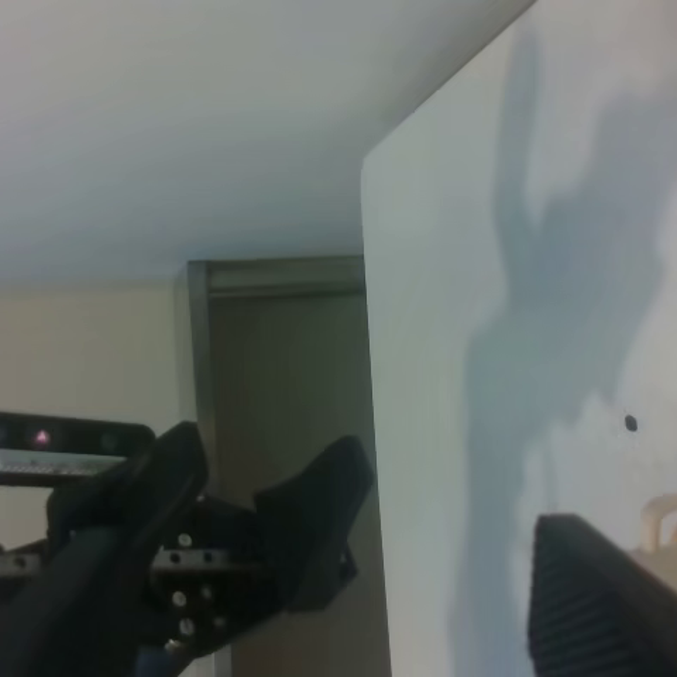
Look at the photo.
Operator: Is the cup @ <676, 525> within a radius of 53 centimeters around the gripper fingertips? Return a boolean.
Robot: true
